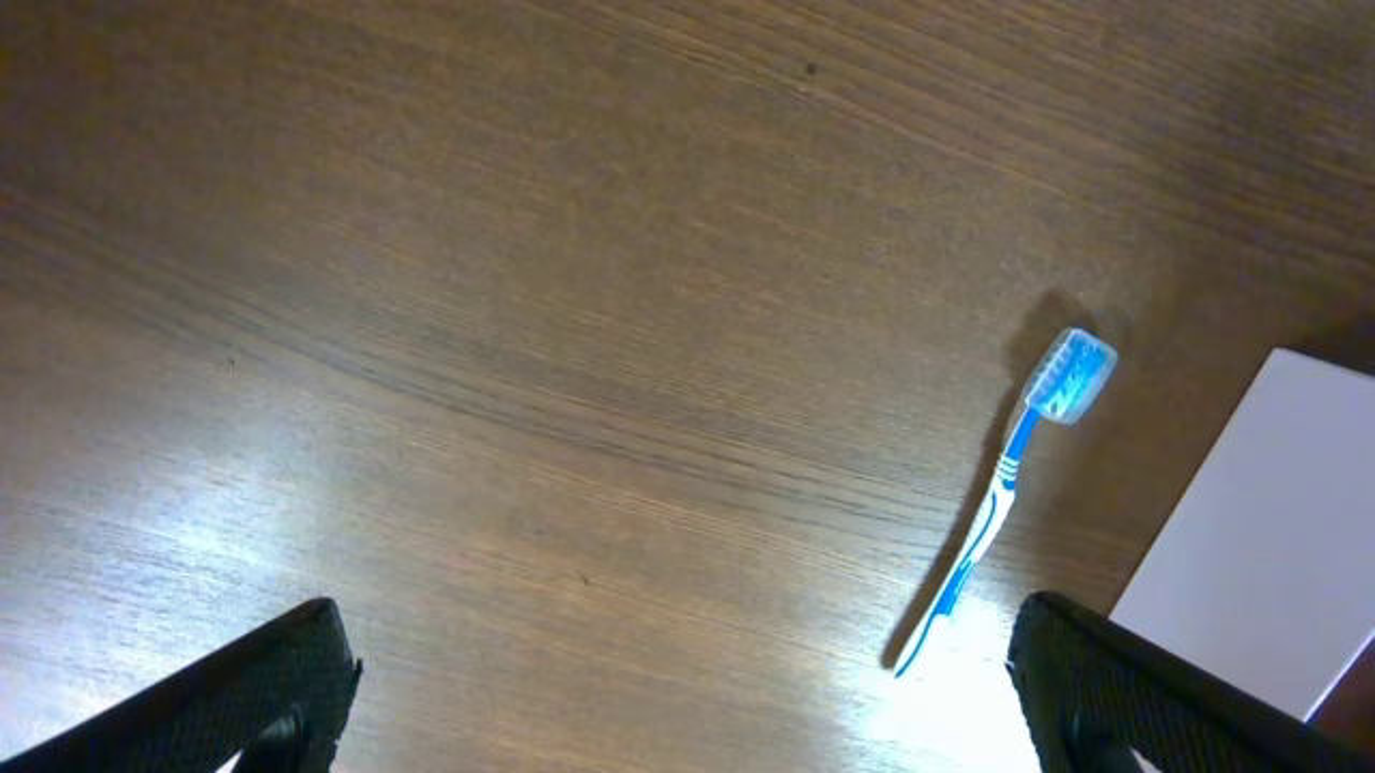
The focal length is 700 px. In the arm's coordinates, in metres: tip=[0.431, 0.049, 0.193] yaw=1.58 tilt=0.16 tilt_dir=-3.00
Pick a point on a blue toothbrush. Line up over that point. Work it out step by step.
Blue toothbrush: pixel (1070, 372)
Where the gripper would land: (698, 325)
Gap right in the image ~ 0.149 m
Gap up in the image ~ -0.014 m
Image right, in the arm's axes = (cos(yaw), sin(yaw)) = (cos(1.58), sin(1.58)) = (-0.009, 1.000)
Image up, in the arm's axes = (-sin(yaw), cos(yaw)) = (-1.000, -0.009)
Move = gap right * image right + gap up * image up = 0.149 * (-0.009, 1.000) + (-0.014) * (-1.000, -0.009) = (0.013, 0.149) m
Target = tip + move = (0.431, 0.049) + (0.013, 0.149) = (0.444, 0.198) m
Length of the move = sqrt(0.013**2 + 0.149**2) = 0.150 m
Lined up before moving (within 0.02 m)? 0.150 >= 0.02, so no
